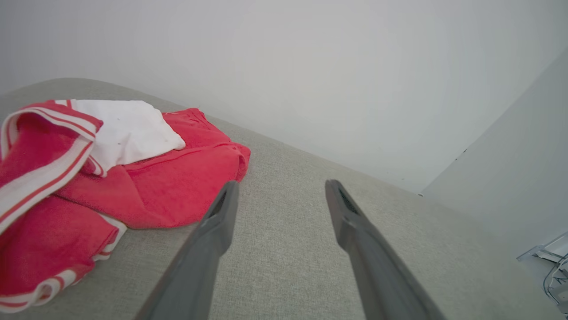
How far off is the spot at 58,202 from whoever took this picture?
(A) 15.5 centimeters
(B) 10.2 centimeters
(A) 15.5 centimeters

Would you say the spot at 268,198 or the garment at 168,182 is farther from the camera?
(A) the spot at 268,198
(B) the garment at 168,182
(A) the spot at 268,198

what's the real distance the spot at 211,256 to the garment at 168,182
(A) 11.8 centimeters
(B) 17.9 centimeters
(B) 17.9 centimeters

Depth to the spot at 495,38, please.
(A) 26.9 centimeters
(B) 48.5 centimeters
(B) 48.5 centimeters

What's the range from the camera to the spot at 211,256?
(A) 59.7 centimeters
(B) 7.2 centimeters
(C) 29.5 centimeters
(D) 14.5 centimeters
(B) 7.2 centimeters

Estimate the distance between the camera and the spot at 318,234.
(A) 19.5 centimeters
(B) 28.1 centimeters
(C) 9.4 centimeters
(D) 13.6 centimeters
(B) 28.1 centimeters

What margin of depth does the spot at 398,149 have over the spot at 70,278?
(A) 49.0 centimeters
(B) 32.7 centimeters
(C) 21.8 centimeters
(A) 49.0 centimeters

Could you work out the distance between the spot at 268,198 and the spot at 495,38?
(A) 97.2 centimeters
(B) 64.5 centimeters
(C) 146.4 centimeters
(B) 64.5 centimeters

